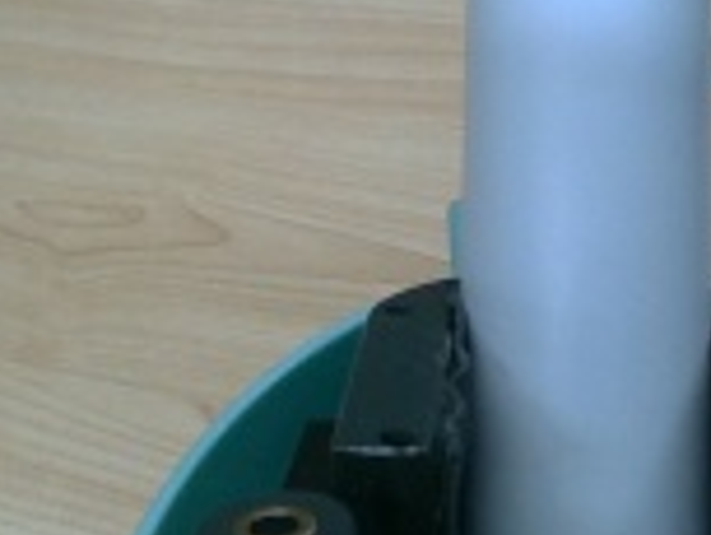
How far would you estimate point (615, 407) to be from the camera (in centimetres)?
8.6

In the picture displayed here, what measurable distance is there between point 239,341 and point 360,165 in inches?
2.50

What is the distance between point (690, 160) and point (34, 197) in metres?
0.228

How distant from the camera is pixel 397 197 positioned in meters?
0.266

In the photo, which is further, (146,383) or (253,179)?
(253,179)

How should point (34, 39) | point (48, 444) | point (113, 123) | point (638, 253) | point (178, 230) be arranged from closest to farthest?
point (638, 253) → point (48, 444) → point (178, 230) → point (113, 123) → point (34, 39)

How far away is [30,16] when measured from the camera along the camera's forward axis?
0.345 meters

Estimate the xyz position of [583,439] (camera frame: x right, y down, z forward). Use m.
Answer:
(0.020, 0.015, 0.087)

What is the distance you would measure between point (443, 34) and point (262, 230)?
0.091 metres

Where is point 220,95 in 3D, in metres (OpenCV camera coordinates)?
(-0.038, -0.050, 0.304)

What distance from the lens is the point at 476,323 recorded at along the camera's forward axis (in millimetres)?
93

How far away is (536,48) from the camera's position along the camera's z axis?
8.9 centimetres

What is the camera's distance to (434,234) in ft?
0.835

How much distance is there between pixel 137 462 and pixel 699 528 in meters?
0.156

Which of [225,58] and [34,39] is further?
[34,39]

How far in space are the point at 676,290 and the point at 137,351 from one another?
17.5cm

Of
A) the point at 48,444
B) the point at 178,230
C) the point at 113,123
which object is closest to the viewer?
the point at 48,444

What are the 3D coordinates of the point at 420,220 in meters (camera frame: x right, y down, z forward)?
(0.017, -0.012, 0.259)

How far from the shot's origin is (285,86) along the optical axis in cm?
30.3

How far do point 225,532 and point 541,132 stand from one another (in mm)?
43

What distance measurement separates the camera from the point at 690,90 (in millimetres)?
89

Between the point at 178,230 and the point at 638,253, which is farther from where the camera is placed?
the point at 178,230

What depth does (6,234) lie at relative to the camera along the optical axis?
0.277 meters
